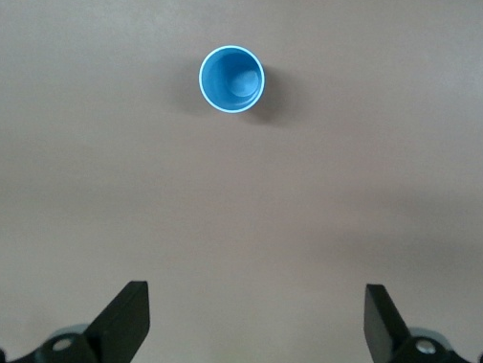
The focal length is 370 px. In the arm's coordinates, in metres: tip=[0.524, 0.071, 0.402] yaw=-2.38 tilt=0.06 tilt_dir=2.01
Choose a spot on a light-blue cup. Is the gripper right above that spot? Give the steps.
Light-blue cup: pixel (231, 76)
Going straight down, the gripper lands at: (279, 151)
Offset right in the image ≈ -0.068 m
Offset up in the image ≈ 0.112 m
Image right, in the arm's axes = (cos(yaw), sin(yaw)) = (cos(-2.38), sin(-2.38)) = (-0.724, -0.690)
Image up, in the arm's axes = (-sin(yaw), cos(yaw)) = (0.690, -0.724)
Move = offset right × image right + offset up × image up = -0.068 × (-0.724, -0.690) + 0.112 × (0.690, -0.724) = (0.127, -0.034) m
Target = tip + move = (0.524, 0.071) + (0.127, -0.034) = (0.651, 0.037) m
Distance to move = √(0.127² + (-0.034)²) = 0.131 m
Lined up (within 0.02 m)? 0.131 ≥ 0.02, so no
